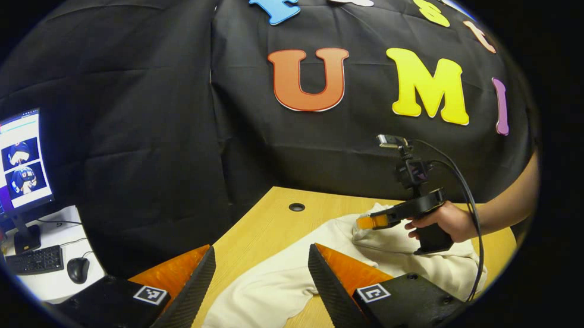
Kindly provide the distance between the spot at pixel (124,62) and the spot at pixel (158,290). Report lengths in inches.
Approx. 30.5in.

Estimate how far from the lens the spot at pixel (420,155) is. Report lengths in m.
Approx. 0.580m.

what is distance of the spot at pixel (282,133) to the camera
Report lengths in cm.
Approx. 71.5cm.

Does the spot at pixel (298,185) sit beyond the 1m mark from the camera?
No.

